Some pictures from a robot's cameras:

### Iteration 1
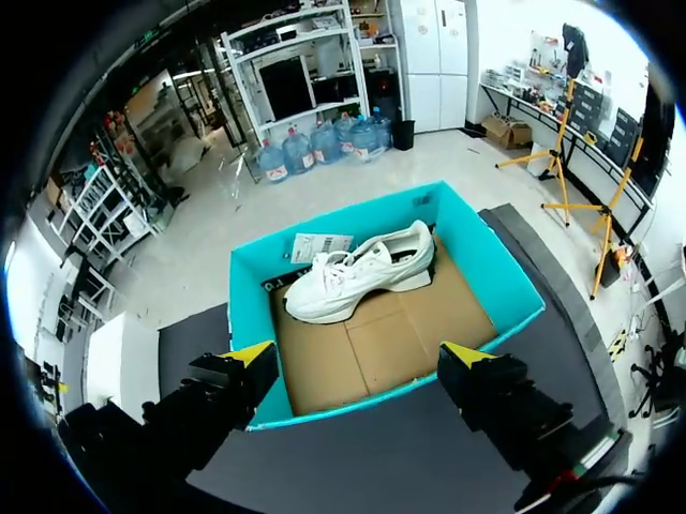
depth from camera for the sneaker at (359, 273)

13.7 in


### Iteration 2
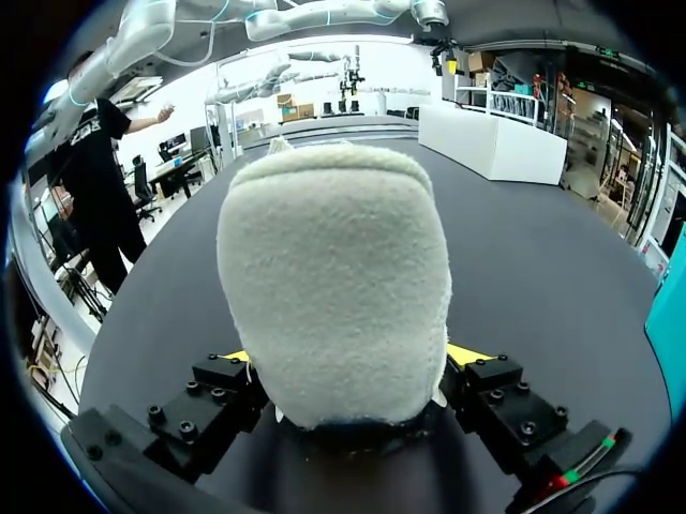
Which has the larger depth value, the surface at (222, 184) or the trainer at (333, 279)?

The surface at (222, 184)

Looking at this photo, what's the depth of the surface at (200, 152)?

59.6 in

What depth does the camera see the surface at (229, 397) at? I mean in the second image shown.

2.3 in

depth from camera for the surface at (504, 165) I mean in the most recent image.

14.6 in

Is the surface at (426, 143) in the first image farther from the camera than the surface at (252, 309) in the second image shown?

Yes

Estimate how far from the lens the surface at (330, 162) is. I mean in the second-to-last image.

86.2 in

